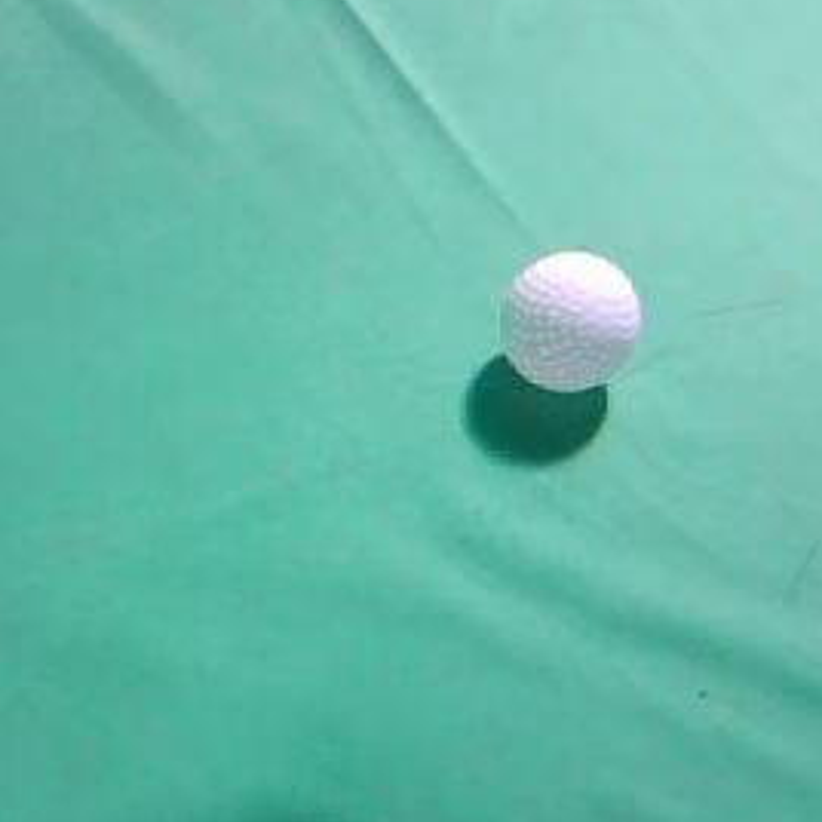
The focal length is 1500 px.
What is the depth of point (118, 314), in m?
0.47
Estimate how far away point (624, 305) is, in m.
0.43
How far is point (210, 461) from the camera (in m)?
0.44
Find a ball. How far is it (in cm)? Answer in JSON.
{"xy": [572, 317], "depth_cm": 42.6}
